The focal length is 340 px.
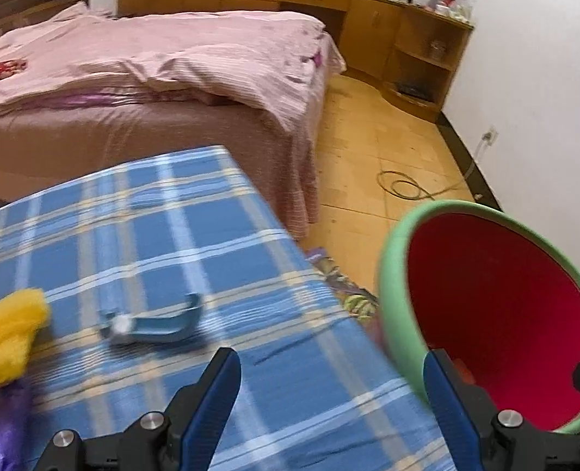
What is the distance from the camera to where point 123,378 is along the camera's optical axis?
17.0 cm

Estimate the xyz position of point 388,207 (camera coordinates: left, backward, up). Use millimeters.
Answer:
(-392, -1306, 117)

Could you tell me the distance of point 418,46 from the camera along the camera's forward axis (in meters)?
2.108

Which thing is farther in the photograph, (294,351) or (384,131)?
(384,131)

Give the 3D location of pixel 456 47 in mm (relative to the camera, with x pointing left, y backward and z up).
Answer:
(-1070, -1817, 1326)

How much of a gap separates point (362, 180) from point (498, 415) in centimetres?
141.9

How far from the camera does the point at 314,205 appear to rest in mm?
834

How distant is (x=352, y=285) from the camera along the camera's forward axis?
1.786ft

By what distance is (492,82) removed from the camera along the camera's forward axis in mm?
1398

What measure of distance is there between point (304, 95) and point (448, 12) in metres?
1.904

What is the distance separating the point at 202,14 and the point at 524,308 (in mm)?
2218

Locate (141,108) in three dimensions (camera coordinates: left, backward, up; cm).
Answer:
(36.6, -71.5, 31.0)

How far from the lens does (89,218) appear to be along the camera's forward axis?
26.8cm

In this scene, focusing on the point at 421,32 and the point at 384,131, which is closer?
the point at 384,131

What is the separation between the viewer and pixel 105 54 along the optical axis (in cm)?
95.5

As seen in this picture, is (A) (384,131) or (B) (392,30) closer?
(A) (384,131)

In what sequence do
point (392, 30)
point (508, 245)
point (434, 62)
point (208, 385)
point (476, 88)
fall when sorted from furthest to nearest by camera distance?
1. point (392, 30)
2. point (434, 62)
3. point (476, 88)
4. point (508, 245)
5. point (208, 385)

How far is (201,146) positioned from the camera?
0.733 m

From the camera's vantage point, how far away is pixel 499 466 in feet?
0.166

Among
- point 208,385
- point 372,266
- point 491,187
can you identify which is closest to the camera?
point 208,385

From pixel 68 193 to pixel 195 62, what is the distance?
0.514 m

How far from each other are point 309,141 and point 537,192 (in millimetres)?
876

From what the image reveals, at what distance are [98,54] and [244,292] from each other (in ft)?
4.088
